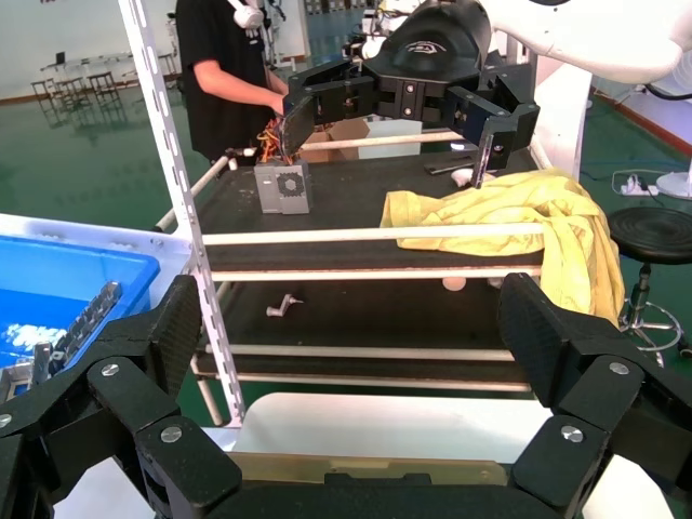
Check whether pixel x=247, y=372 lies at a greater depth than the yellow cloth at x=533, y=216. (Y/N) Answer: Y
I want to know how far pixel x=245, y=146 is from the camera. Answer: 70.0 inches
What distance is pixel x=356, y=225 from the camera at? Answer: 50.7 inches
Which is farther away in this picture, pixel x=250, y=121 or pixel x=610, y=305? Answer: pixel x=250, y=121
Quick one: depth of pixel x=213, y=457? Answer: 3.1 inches
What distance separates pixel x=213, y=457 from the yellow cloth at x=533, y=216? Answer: 42.7 inches
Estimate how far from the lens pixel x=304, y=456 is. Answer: 25.8 inches
